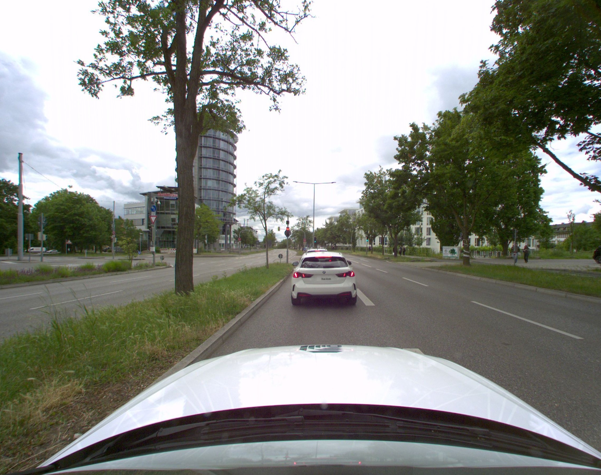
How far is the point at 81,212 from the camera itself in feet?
165

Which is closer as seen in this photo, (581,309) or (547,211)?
(581,309)

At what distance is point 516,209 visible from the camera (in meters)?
26.6

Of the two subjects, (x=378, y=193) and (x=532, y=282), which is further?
(x=378, y=193)

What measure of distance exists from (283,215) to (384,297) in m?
10.3

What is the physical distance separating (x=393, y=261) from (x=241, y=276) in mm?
18287

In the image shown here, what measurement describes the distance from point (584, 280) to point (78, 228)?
68.3 metres

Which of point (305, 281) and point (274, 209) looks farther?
point (274, 209)

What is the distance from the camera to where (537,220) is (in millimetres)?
26590

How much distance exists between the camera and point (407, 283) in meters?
10.6

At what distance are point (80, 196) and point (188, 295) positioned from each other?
60.3m

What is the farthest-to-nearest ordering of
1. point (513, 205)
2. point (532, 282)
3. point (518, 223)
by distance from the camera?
1. point (518, 223)
2. point (513, 205)
3. point (532, 282)

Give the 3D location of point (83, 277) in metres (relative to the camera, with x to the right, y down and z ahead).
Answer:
(-12.48, 2.31, 15.64)

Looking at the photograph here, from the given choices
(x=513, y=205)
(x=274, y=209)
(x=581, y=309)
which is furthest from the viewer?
(x=513, y=205)

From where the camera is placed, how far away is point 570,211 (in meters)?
29.1

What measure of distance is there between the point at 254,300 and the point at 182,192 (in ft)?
10.9

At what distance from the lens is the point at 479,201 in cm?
1693

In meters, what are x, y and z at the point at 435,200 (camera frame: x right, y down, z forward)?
(9.34, -2.52, 17.18)

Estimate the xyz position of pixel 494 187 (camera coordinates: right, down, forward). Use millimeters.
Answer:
(11746, -2986, 14895)

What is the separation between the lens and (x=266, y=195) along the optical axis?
17.2 metres

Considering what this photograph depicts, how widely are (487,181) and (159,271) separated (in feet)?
77.4

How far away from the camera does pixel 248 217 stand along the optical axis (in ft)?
56.9

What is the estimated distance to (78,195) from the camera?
171ft
